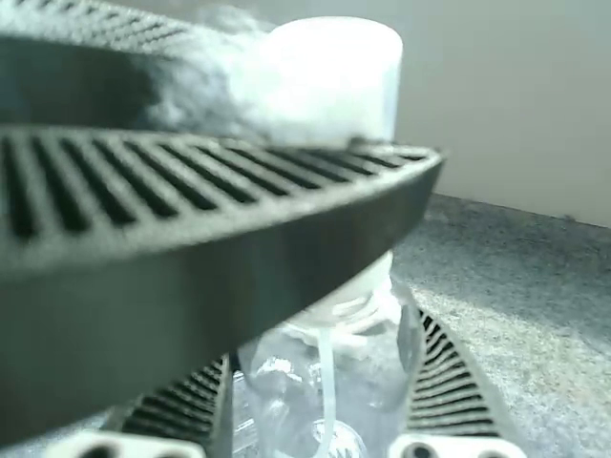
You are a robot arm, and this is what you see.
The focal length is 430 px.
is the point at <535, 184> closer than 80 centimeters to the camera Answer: Yes.
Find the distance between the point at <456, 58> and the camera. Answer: Around 41.0 centimeters.
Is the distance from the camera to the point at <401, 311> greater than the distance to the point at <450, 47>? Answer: No.
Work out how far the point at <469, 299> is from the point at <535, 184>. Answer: Around 17.0 centimeters.
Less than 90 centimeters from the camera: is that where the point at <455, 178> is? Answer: Yes.
